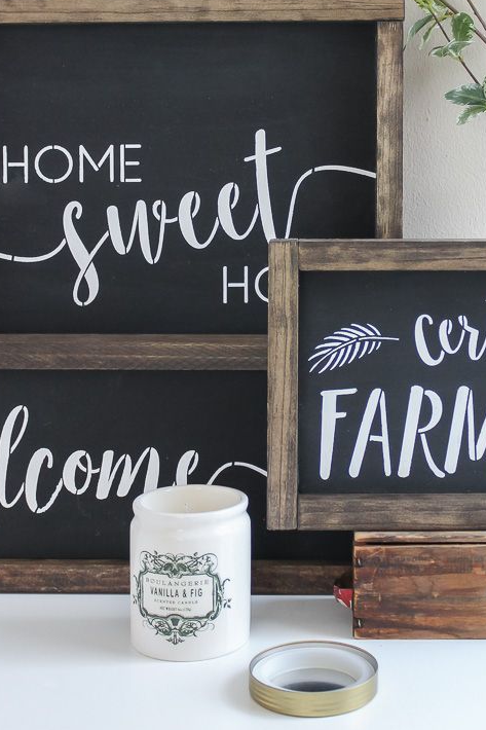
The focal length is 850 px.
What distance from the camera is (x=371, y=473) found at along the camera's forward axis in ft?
2.41

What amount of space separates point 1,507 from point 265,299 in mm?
316

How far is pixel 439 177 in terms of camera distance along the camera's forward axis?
0.93 meters

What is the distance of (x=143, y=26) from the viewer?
2.63ft

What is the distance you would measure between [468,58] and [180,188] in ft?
1.19

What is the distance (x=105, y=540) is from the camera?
84 cm

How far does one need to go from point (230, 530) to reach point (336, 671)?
13 centimetres

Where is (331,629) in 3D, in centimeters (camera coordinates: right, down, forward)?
(8, 22, 74)

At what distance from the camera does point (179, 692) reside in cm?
65

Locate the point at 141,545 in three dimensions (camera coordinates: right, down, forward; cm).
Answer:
(-8, 14, 70)

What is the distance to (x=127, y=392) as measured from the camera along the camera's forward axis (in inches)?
32.2

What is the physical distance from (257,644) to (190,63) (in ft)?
1.73

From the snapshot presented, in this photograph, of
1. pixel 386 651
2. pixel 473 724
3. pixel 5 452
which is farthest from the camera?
pixel 5 452

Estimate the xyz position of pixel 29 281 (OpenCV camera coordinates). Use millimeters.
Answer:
(-211, -84, 853)

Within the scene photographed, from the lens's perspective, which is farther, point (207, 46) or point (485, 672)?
point (207, 46)

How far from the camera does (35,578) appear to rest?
32.4 inches

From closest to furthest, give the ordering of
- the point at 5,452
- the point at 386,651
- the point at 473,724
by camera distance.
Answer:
the point at 473,724, the point at 386,651, the point at 5,452

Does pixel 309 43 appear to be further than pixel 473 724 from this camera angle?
Yes

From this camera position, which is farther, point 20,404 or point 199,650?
point 20,404

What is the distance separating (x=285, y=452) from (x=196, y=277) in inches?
8.4

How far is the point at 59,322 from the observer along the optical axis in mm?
855

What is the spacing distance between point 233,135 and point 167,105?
7 cm

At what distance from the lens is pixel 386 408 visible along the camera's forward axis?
725mm
